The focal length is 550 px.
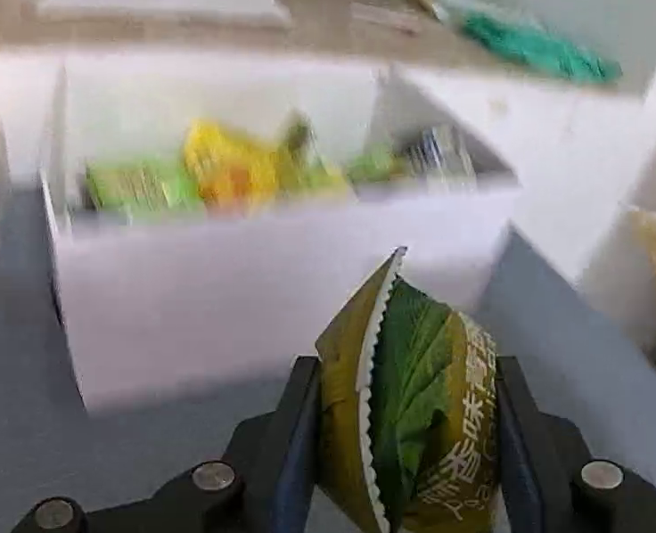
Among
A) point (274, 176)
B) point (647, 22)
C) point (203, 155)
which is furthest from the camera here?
point (647, 22)

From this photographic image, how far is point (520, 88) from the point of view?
1.862 feet

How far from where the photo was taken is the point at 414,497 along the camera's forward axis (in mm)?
99

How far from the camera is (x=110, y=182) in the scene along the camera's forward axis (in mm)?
354

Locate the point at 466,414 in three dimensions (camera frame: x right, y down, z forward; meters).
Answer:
(0.026, 0.029, 0.102)

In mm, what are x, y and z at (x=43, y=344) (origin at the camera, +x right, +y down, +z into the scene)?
(-176, 49, 302)

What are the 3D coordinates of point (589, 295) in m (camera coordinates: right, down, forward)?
(0.491, 0.060, 0.953)

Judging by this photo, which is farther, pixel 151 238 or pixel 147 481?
pixel 147 481

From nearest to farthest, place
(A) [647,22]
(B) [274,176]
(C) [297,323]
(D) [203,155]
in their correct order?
(C) [297,323] → (B) [274,176] → (D) [203,155] → (A) [647,22]

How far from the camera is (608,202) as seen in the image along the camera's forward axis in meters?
0.781

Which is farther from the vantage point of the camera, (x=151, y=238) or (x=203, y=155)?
(x=203, y=155)

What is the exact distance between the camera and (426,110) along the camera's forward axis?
0.424 m

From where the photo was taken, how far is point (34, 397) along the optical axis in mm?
273

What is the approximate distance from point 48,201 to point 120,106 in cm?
18.0

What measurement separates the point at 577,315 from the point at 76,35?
490mm

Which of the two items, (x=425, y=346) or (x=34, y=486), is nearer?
(x=425, y=346)

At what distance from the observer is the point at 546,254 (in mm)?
801

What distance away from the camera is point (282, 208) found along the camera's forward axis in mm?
254

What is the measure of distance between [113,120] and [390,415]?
0.364m

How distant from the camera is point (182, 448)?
272 millimetres

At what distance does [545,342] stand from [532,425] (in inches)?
13.01

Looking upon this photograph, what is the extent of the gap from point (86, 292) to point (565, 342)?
0.341 m

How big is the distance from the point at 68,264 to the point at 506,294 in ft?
1.106
